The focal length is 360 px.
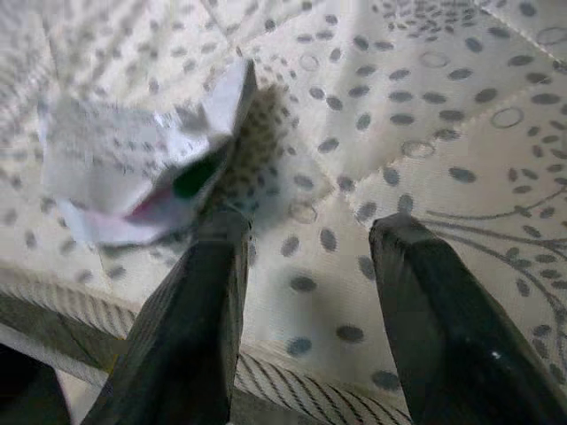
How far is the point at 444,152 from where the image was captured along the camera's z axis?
0.134 m

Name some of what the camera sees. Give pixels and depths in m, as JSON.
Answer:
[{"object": "wrapper", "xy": [132, 177], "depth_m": 0.146}]

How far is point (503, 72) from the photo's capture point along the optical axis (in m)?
0.144

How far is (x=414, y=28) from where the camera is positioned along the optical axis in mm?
163

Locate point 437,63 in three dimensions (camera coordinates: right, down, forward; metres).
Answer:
(0.066, -0.062, 0.152)

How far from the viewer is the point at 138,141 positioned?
6.09 inches

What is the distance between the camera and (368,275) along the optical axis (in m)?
0.121

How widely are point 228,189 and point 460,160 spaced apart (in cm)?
9.0

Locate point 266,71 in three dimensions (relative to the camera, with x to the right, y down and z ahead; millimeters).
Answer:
(-7, -67, 173)

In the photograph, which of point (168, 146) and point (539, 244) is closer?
point (539, 244)

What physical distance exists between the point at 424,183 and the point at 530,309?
51 mm

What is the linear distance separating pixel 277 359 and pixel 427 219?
0.226 feet

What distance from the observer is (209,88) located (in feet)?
0.579

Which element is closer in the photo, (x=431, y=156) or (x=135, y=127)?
(x=431, y=156)

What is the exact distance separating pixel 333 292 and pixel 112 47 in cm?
19.0

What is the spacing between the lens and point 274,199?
142mm

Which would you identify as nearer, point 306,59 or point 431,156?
point 431,156

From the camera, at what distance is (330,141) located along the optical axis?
0.147m
